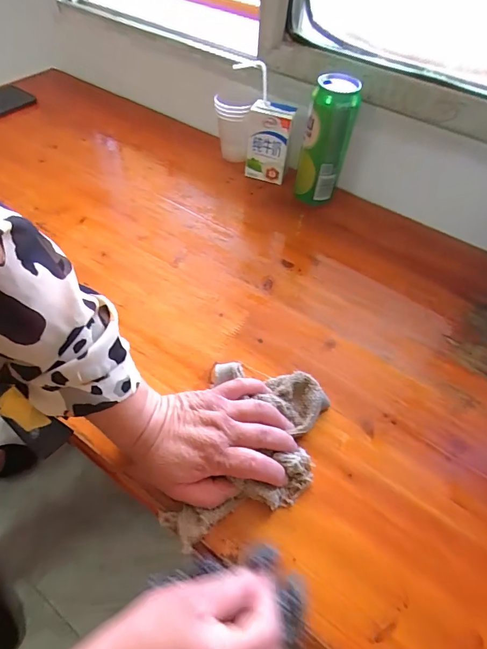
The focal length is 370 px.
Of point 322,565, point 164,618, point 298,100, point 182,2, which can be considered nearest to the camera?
point 164,618

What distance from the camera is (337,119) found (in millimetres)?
487

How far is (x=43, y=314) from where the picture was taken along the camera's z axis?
24.2 centimetres

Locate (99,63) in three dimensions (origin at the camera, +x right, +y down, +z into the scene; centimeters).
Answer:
(-30.0, -54.4, 76.7)

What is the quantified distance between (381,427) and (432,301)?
8.17 inches

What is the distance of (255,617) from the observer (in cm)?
25.6

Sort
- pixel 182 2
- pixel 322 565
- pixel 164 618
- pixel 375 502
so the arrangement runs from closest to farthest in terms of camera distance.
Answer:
pixel 164 618 < pixel 322 565 < pixel 375 502 < pixel 182 2

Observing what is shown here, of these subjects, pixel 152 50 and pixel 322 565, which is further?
pixel 152 50

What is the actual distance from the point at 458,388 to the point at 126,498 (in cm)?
89.2

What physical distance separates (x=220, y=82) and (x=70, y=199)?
333mm

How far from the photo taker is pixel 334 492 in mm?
343

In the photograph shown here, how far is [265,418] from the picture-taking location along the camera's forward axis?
1.090 feet

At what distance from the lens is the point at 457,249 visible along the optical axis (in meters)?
0.539

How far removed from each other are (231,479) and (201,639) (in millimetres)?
108

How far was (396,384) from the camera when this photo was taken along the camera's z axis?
0.410 metres

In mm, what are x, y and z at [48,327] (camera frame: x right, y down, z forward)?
(-130, 2, 245)

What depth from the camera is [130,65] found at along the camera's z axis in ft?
2.396

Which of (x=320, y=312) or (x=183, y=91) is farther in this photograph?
(x=183, y=91)

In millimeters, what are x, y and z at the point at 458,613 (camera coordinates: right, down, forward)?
(169, 228, 291)

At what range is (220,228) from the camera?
21.79 inches

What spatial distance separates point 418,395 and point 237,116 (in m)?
0.488

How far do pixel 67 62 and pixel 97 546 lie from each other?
3.725ft

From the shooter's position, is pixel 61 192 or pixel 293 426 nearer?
pixel 293 426
